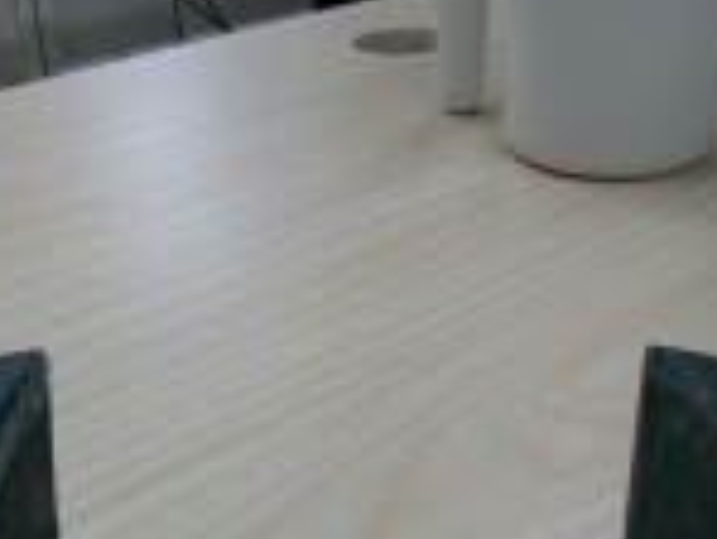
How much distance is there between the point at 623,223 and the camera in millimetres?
318

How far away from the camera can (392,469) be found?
0.698 feet

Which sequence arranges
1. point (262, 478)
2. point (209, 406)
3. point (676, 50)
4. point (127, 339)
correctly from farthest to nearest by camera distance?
point (676, 50), point (127, 339), point (209, 406), point (262, 478)

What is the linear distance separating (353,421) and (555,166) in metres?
0.153

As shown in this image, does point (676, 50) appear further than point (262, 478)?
Yes

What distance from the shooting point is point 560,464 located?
213mm

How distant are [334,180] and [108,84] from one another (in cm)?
16.7

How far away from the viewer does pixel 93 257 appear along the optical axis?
0.309 m

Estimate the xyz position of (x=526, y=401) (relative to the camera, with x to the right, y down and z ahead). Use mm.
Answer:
(37, 30, 234)

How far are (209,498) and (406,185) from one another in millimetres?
169

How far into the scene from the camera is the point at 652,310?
27.0cm

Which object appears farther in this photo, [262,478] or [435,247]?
[435,247]

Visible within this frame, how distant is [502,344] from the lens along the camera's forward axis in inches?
10.11

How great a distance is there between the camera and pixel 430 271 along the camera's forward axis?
294mm

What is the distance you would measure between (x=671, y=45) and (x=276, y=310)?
5.77 inches

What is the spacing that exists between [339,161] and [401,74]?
10.9 centimetres

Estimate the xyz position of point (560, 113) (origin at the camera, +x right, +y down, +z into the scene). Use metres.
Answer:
(0.063, -0.049, 0.343)

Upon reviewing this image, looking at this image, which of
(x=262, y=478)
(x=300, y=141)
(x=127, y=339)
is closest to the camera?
(x=262, y=478)

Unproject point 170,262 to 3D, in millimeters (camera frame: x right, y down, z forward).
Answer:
(-55, -2, 303)

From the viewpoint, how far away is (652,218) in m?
0.320

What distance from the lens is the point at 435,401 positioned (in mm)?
234

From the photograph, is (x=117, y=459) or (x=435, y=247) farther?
(x=435, y=247)

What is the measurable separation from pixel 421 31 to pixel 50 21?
1218 mm
